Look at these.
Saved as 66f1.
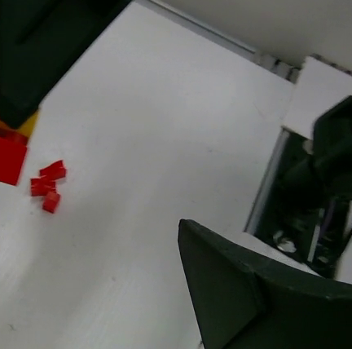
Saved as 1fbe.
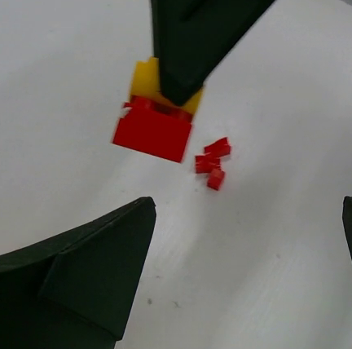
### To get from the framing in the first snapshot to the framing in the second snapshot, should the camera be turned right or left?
Left.

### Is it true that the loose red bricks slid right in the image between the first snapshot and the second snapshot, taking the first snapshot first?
Yes.

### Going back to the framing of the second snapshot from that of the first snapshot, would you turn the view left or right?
Left.

